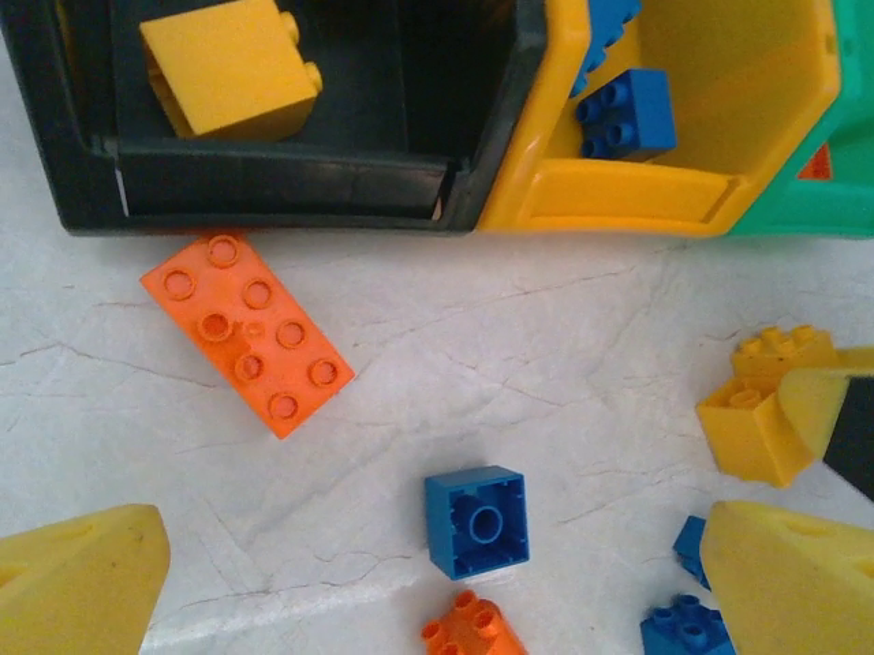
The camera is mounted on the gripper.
Should the robot shift its gripper right or left to make more space between the gripper and the orange lego at (247,332)?
Answer: Right.
The blue lego at (477,521) right or left of gripper?
Answer: Right.
I need the black container at (82,205) at the orange lego at (247,332). Do I move it left or right in the picture?
Answer: Right.
Depth from the camera, the black container at (82,205) as reference: is the blue lego at (477,521) closer or farther?
Answer: Farther.
Advancing 0.1 metres: do the gripper fingertips stop short of the orange lego at (247,332)? (Y/N)
Answer: N.
